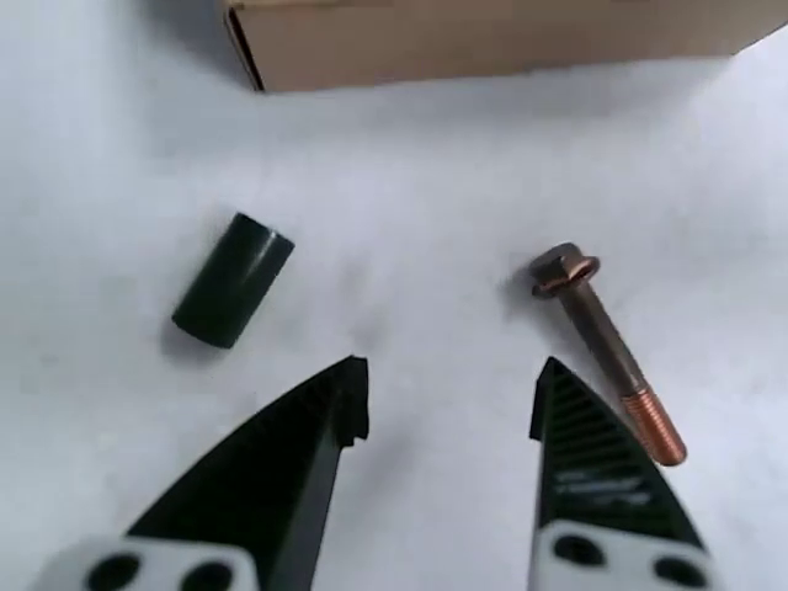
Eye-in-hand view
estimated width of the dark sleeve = 0.7 inches
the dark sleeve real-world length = 1.4 inches
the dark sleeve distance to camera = 5.8 inches
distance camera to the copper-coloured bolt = 6.5 inches
